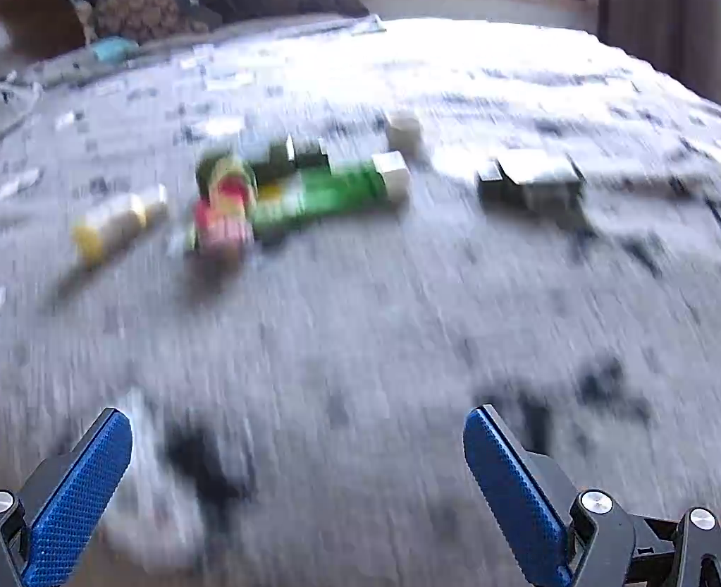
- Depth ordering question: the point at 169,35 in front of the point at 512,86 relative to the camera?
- no
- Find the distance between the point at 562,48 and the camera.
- It's roughly 78.7cm from the lens.
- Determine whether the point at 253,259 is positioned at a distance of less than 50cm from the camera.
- yes
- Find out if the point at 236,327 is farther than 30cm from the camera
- no
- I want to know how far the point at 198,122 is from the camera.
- That's 51.0cm.
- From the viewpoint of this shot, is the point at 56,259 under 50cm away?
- yes
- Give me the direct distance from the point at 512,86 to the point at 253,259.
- Just about 47.4cm.
